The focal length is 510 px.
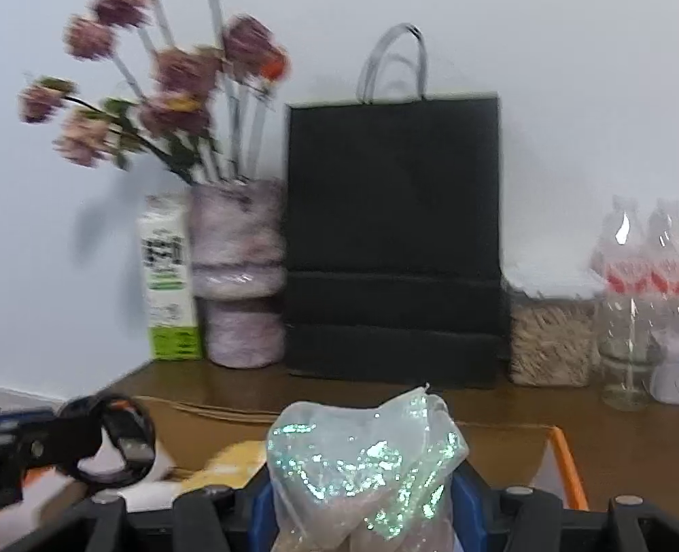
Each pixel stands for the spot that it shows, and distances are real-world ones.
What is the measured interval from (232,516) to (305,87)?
66.0cm

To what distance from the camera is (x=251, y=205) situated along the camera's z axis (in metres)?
0.604

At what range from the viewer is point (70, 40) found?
1.734ft

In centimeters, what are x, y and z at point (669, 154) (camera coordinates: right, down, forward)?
(42.0, -17.3, 54.2)

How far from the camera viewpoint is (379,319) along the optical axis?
57.7cm

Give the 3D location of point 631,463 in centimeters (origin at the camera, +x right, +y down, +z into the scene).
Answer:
(25.3, 15.6, 36.3)

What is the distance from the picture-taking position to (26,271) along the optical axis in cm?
90.3

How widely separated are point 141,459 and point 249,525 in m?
0.122

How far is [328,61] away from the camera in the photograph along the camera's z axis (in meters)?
0.655

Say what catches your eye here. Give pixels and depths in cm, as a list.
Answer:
- iridescent bag (368, 489): 11.1 cm

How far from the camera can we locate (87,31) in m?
0.523

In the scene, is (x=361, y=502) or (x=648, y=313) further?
(x=648, y=313)

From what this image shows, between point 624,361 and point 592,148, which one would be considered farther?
point 592,148

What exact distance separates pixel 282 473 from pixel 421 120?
0.480m

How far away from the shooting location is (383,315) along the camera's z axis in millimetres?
575

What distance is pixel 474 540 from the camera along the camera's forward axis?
8.8cm

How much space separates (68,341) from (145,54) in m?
0.556

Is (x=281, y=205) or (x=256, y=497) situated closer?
(x=256, y=497)
